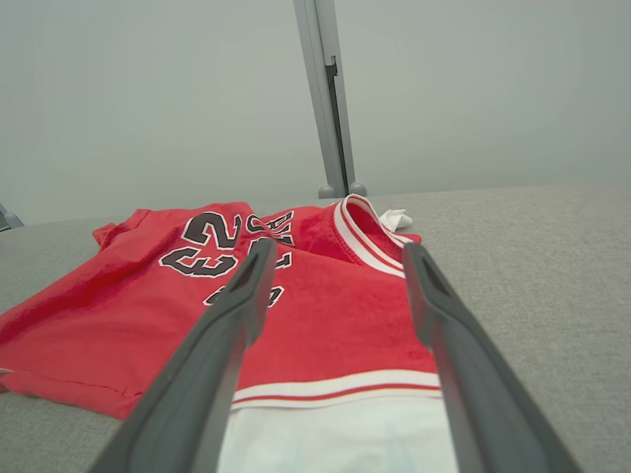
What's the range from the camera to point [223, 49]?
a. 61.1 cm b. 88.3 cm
a
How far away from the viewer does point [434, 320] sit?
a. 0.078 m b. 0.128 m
a
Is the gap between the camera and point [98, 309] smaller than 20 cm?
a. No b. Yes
a
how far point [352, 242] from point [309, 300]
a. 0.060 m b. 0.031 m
a
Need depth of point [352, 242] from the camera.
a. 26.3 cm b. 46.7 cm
a
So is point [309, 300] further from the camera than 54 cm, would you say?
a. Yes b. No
b
